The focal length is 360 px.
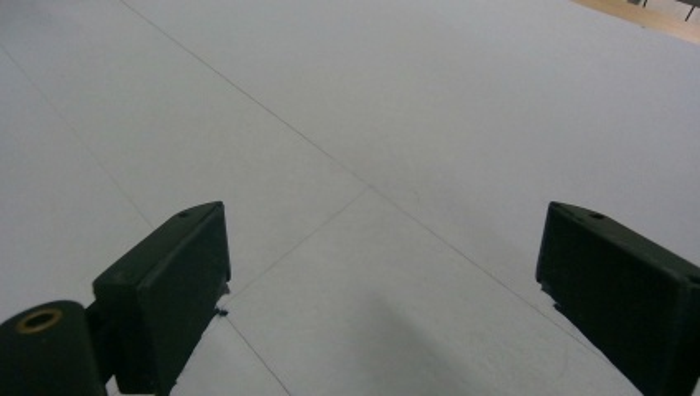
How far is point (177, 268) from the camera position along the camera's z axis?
0.071 metres

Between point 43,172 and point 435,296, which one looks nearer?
point 435,296

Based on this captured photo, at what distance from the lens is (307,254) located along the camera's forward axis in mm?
164

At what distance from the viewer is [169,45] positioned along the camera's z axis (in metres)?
0.265

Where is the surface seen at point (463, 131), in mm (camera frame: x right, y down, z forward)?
(70, -41, 221)

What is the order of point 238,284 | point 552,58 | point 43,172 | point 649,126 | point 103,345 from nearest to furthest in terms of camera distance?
point 103,345, point 238,284, point 43,172, point 649,126, point 552,58

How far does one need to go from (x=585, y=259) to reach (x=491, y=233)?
4.05 inches

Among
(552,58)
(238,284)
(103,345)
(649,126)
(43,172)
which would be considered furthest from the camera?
(552,58)

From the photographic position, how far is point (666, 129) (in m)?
0.234

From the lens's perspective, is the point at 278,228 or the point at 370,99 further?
the point at 370,99

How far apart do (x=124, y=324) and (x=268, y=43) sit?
254 millimetres

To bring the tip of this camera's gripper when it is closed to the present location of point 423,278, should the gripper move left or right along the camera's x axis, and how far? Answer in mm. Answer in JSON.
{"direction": "right", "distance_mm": 24}

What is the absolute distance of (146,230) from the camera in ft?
0.551

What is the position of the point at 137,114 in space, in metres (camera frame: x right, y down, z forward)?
(-0.128, -0.050, 0.217)

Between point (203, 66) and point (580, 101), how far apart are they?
0.263m

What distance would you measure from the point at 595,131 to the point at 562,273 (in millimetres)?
193

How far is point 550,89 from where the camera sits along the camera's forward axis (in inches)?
10.02

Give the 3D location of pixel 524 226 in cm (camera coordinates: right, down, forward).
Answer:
(8.7, 1.5, 17.9)

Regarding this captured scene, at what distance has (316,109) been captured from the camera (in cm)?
22.6

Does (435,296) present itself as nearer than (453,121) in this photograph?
Yes

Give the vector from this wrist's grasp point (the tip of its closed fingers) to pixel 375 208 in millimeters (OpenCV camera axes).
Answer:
(4, -1, 70)

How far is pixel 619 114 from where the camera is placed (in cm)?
24.1

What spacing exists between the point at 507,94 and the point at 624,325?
0.698ft

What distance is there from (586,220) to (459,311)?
0.283ft

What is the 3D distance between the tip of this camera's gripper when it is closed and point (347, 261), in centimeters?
5.7

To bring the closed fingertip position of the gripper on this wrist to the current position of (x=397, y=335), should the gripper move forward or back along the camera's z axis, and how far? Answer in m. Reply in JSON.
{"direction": "forward", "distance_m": 0.031}

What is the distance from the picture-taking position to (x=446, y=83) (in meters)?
0.252
